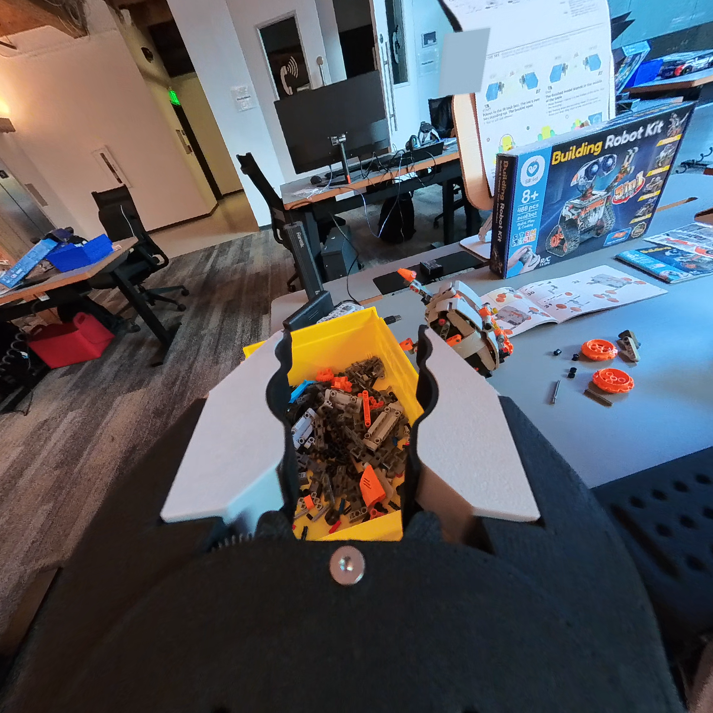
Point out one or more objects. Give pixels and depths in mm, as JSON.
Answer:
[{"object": "grey table", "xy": [655, 424], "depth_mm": 333}, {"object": "monitor", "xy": [332, 127], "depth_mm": 1539}, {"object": "yellow bin", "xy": [339, 335], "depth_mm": 474}, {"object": "board", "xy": [547, 73], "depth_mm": 566}]

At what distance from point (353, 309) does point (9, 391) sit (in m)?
3.077

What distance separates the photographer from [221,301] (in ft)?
9.017

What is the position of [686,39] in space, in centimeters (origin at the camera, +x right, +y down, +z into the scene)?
(414.6, -398.7, 376.3)

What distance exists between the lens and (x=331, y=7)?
3.266 metres

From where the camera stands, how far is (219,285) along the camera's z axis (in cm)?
306.3

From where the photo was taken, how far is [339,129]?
1.553 meters

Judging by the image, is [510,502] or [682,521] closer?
[510,502]

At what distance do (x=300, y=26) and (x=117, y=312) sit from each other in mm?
3552

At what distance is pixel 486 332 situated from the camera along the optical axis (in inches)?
13.57

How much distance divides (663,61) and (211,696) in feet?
11.296

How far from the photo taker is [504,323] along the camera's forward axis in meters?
0.511

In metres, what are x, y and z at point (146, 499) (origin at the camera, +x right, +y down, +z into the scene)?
(-0.045, 0.031, 0.064)

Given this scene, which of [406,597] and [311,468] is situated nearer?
[406,597]

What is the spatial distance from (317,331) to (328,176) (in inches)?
71.42

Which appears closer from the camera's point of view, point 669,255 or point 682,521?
point 682,521

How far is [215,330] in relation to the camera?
7.627 ft

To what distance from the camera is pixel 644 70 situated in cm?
196.7
